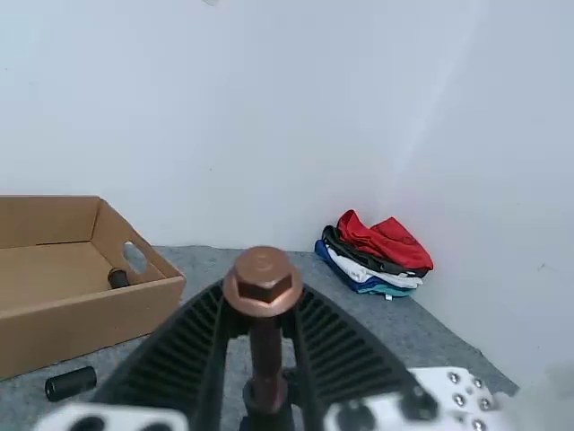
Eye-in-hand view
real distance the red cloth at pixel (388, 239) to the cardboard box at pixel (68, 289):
549 millimetres
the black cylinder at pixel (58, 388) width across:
18 millimetres
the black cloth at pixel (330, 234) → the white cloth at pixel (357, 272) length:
100 millimetres
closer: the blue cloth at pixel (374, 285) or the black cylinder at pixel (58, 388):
the black cylinder
